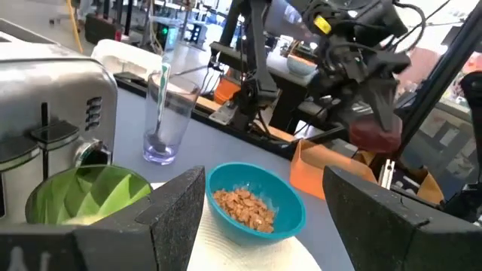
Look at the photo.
- Could you tell me how far to the left or right the cup at (164, 131) is from the fingers?
[A] right 14.8 cm
[B] left 14.8 cm
- B
- What depth does the camera see the cup at (164, 131) at?
[A] 42.4 cm
[B] 69.8 cm
[C] 25.8 cm
- A
